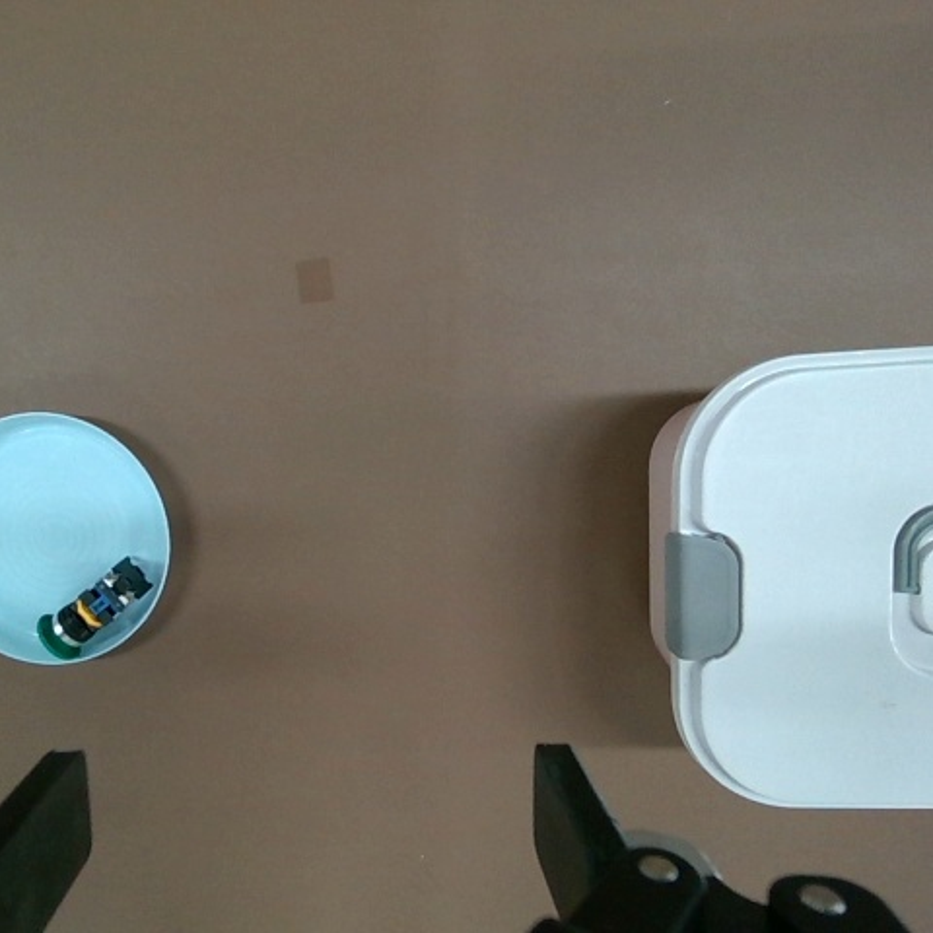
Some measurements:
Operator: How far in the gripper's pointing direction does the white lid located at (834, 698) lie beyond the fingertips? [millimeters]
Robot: 213 millimetres
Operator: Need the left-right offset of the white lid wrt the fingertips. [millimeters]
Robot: 251 millimetres to the right
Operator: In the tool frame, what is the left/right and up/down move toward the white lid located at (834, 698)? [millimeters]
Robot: 251 millimetres to the right, 71 millimetres down
